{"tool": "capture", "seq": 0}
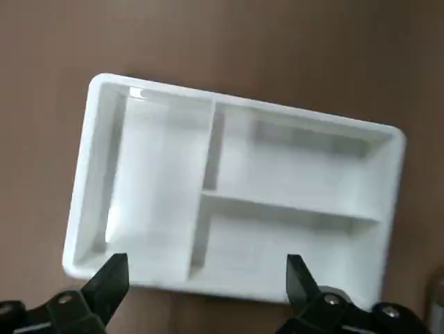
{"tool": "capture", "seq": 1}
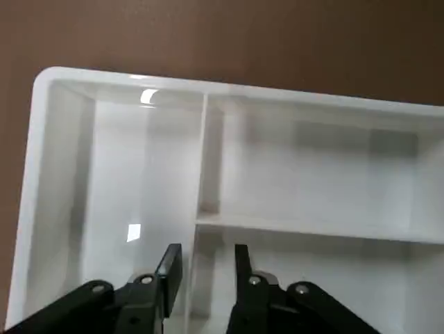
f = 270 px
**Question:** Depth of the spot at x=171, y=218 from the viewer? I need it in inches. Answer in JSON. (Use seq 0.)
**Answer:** {"result_in": 8.8}

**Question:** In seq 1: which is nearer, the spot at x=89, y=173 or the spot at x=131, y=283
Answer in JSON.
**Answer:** {"result": "spot at x=131, y=283"}

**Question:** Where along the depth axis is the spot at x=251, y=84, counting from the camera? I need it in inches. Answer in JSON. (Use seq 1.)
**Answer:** {"result_in": 6.8}

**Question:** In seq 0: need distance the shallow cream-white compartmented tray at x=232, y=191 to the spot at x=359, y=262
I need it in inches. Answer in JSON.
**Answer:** {"result_in": 4.8}

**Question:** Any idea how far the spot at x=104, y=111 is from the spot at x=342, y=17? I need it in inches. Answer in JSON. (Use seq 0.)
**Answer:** {"result_in": 8.5}

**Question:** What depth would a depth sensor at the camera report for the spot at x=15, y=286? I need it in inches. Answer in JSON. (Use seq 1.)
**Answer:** {"result_in": 5.3}

